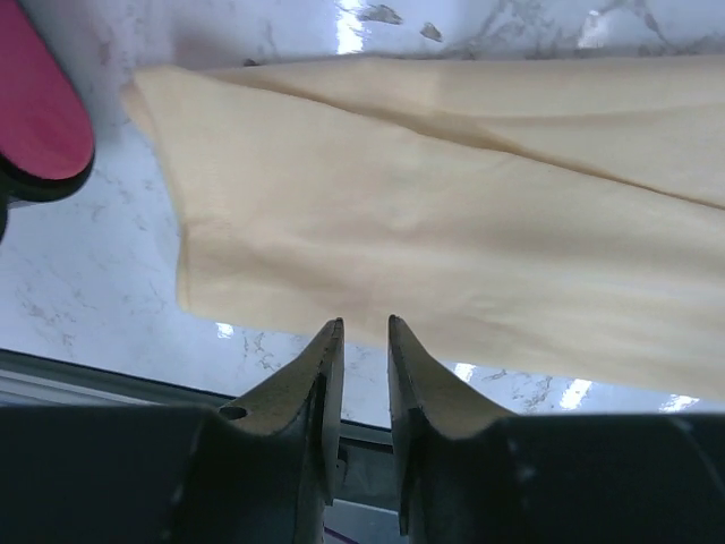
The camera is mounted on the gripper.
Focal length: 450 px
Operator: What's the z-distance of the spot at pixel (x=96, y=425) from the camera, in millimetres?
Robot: Close to 33 millimetres.
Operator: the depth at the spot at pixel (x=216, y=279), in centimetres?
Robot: The depth is 26.0 centimetres.
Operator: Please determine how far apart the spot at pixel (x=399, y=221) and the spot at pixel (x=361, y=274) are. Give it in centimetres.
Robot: About 4.3 centimetres.
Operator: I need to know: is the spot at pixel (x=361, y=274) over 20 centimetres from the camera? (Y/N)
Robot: Y
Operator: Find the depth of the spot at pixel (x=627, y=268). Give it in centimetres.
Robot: 23.4 centimetres from the camera.
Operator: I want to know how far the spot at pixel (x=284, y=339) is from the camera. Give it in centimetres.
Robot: 32.3 centimetres.
